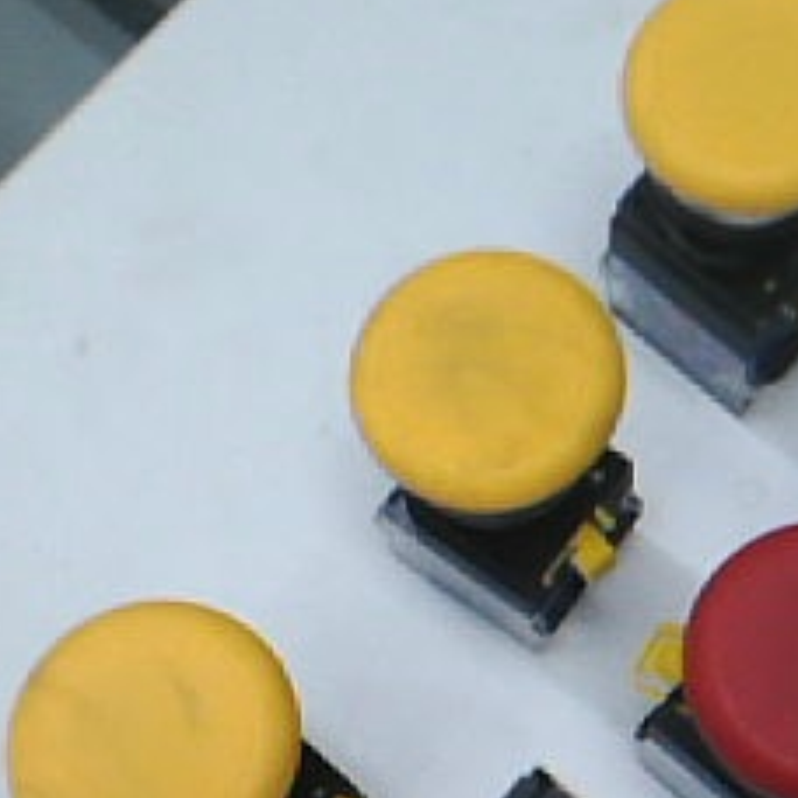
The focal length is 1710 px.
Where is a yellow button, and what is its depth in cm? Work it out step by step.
Location: (155, 722)
Edges: (8, 745), (299, 745)
Span in pixels = 299 - 8 = 291 px
Actual span ≈ 3.7 cm
Distance from the camera = focal length × actual span / span in pixels = 1710 × 3.7 / 291 = 21.7 cm
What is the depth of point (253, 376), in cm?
31.7
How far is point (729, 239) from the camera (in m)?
0.27
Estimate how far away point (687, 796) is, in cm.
28.4
